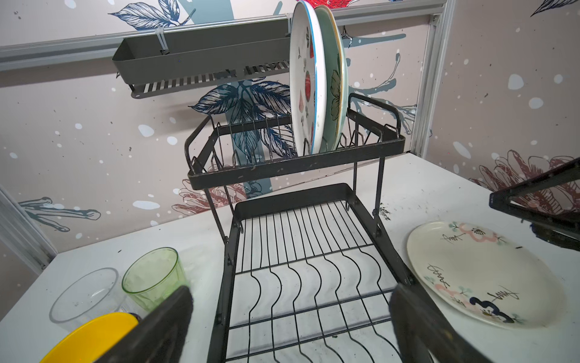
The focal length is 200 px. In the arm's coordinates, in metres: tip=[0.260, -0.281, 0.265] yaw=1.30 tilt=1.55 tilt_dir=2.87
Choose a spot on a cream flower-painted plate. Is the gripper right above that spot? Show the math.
Cream flower-painted plate: pixel (476, 273)
Going straight down, the gripper lands: below the picture
Error right in the picture ≈ 0.295 m
Error up in the picture ≈ 0.166 m
Picture right, in the arm's axes = (cos(yaw), sin(yaw)) = (cos(1.30), sin(1.30)) = (0.267, 0.964)
Picture up, in the arm's axes = (-sin(yaw), cos(yaw)) = (-0.964, 0.267)
Move = error right × picture right + error up × picture up = 0.295 × (0.267, 0.964) + 0.166 × (-0.964, 0.267) = (-0.081, 0.329) m
Target = tip + move = (0.260, -0.281) + (-0.081, 0.329) = (0.179, 0.048) m
Distance to move = √((-0.081)² + 0.329²) = 0.339 m
Lined up (within 0.02 m)? 0.339 ≥ 0.02, so no
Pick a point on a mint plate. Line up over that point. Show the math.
Mint plate: pixel (335, 94)
Going straight down, the gripper lands: below the picture
Error right in the picture ≈ 0.061 m
Error up in the picture ≈ 0.179 m
Picture right, in the arm's axes = (cos(yaw), sin(yaw)) = (cos(1.30), sin(1.30)) = (0.267, 0.964)
Picture up, in the arm's axes = (-sin(yaw), cos(yaw)) = (-0.964, 0.267)
Move = error right × picture right + error up × picture up = 0.061 × (0.267, 0.964) + 0.179 × (-0.964, 0.267) = (-0.156, 0.107) m
Target = tip + move = (0.260, -0.281) + (-0.156, 0.107) = (0.104, -0.174) m
Distance to move = √((-0.156)² + 0.107²) = 0.189 m
Lined up before the move (within 0.02 m)? 0.189 ≥ 0.02, so no
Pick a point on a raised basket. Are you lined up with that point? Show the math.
Raised basket: pixel (294, 169)
Going straight down, the gripper lands: below the picture
Error right in the picture ≈ 0.009 m
Error up in the picture ≈ 0.158 m
Picture right, in the arm's axes = (cos(yaw), sin(yaw)) = (cos(1.30), sin(1.30)) = (0.267, 0.964)
Picture up, in the arm's axes = (-sin(yaw), cos(yaw)) = (-0.964, 0.267)
Move = error right × picture right + error up × picture up = 0.009 × (0.267, 0.964) + 0.158 × (-0.964, 0.267) = (-0.150, 0.051) m
Target = tip + move = (0.260, -0.281) + (-0.150, 0.051) = (0.110, -0.230) m
Distance to move = √((-0.150)² + 0.051²) = 0.158 m
Lined up (within 0.02 m)? 0.158 ≥ 0.02, so no
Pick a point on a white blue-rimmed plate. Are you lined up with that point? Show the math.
White blue-rimmed plate: pixel (306, 79)
Going straight down, the gripper lands: below the picture
Error right in the picture ≈ 0.038 m
Error up in the picture ≈ 0.274 m
Picture right, in the arm's axes = (cos(yaw), sin(yaw)) = (cos(1.30), sin(1.30)) = (0.267, 0.964)
Picture up, in the arm's axes = (-sin(yaw), cos(yaw)) = (-0.964, 0.267)
Move = error right × picture right + error up × picture up = 0.038 × (0.267, 0.964) + 0.274 × (-0.964, 0.267) = (-0.254, 0.110) m
Target = tip + move = (0.260, -0.281) + (-0.254, 0.110) = (0.006, -0.171) m
Distance to move = √((-0.254)² + 0.110²) = 0.277 m
Lined up (within 0.02 m)? 0.277 ≥ 0.02, so no
